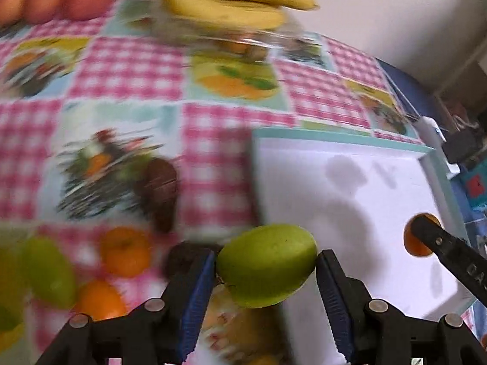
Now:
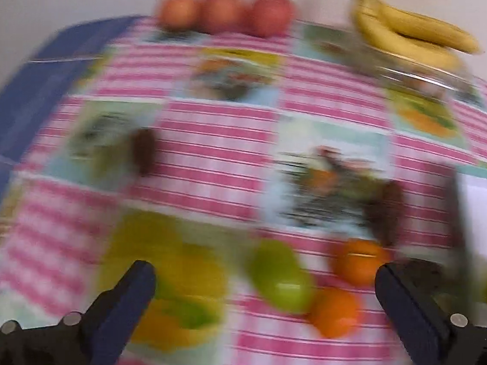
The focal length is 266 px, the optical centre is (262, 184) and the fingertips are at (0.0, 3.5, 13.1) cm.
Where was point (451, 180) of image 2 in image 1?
[248, 145]
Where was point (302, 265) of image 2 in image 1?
[74, 258]
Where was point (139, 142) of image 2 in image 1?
out of view
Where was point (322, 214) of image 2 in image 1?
[94, 202]
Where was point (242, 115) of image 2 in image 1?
[34, 110]
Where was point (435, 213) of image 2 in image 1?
[229, 185]
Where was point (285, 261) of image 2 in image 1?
[51, 256]
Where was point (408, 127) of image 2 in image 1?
[206, 94]
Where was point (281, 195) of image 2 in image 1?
[58, 188]
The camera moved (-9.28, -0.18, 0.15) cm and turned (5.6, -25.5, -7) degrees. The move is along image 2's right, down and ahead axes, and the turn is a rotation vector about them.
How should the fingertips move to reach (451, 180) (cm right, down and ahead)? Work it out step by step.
In image 1: (248, 145)
Lens distortion: too large to triangulate
Depth by eye ≈ 21.0 cm
Right of the camera ≈ 18.4 cm
Down from the camera ≈ -0.4 cm
From the fingertips = (right, down, depth) - fingertips = (18.4, -0.4, 21.0) - (0.0, 3.5, 13.1) = (18.4, -3.9, 7.9) cm
Would closing now pinch that exact spot? no
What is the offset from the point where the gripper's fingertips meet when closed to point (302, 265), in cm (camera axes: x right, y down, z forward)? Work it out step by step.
In image 1: (74, 258)
Lens distortion: too large to triangulate
Depth by eye ≈ 16.2 cm
Right of the camera ≈ 2.5 cm
Down from the camera ≈ 5.2 cm
From the fingertips = (right, down, depth) - fingertips = (2.5, 5.2, 16.2) - (0.0, 3.5, 13.1) = (2.5, 1.7, 3.1) cm
Would closing now pinch that exact spot? no
